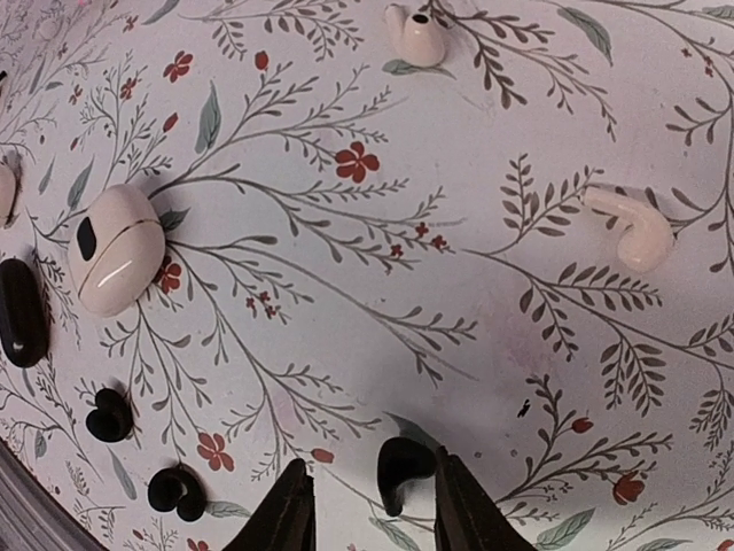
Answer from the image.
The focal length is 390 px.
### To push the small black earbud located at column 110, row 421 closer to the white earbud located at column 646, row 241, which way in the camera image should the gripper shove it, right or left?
right

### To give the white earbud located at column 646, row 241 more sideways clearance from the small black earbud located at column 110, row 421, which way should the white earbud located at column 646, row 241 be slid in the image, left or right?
right

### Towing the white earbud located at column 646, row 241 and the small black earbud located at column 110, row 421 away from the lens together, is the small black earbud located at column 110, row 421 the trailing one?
no

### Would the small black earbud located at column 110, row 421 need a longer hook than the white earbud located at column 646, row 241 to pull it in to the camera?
yes

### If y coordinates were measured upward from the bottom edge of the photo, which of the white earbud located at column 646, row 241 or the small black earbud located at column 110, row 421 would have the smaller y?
the small black earbud

